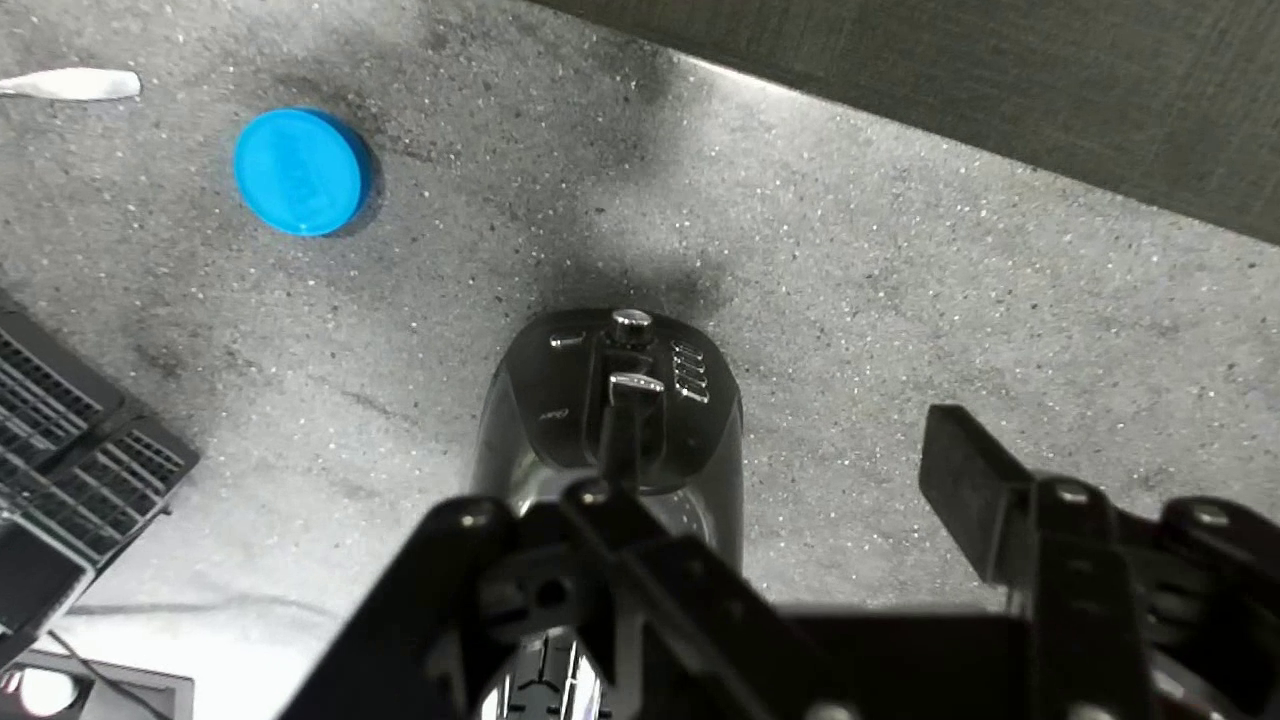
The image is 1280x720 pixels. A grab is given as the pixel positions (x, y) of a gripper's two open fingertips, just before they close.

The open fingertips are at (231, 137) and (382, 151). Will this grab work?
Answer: Yes

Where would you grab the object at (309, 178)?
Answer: [[268, 92], [346, 240]]

